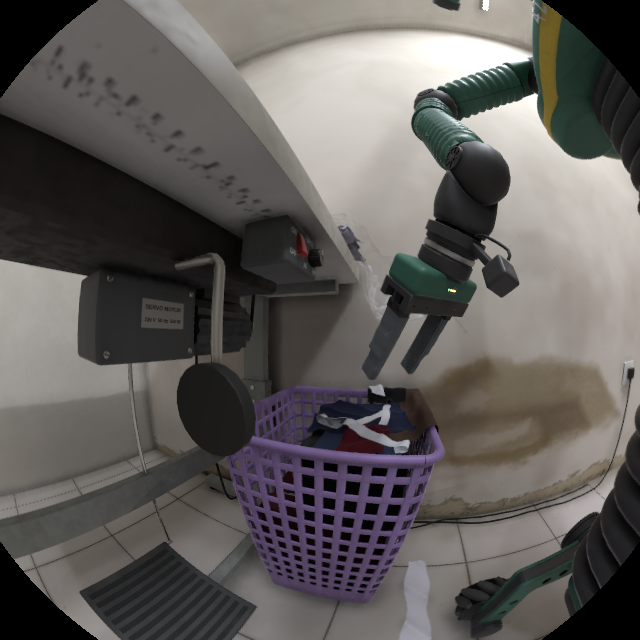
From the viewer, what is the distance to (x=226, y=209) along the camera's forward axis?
0.219 metres

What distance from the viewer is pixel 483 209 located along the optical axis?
0.178m

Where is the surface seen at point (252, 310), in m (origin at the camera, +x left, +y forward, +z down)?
(0.141, 0.475, -0.020)

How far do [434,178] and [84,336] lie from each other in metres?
0.844

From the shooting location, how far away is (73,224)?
0.090 meters

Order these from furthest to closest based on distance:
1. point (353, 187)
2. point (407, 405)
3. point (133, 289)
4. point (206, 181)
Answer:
point (353, 187) → point (407, 405) → point (133, 289) → point (206, 181)

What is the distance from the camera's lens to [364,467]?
23.0 centimetres

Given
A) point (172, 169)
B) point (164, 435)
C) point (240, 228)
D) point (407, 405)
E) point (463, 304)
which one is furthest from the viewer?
point (164, 435)

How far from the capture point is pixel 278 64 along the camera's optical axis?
0.801 meters

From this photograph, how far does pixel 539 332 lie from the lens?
44.1cm

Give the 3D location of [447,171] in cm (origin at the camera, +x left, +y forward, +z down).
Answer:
(-12.7, 17.7, -14.8)

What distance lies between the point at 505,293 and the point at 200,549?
812 mm

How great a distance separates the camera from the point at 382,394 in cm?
50.9

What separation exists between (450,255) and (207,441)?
0.276 meters

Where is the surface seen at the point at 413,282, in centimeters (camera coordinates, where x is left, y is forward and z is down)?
(-8.6, 20.3, -3.5)

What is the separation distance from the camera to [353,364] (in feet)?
1.947

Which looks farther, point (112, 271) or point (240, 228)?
point (240, 228)

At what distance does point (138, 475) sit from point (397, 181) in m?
0.932

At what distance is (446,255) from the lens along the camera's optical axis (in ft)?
0.654

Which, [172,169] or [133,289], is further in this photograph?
[133,289]

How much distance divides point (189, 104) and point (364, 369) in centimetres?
31.6

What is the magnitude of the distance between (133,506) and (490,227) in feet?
2.122

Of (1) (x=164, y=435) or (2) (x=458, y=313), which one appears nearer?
(2) (x=458, y=313)
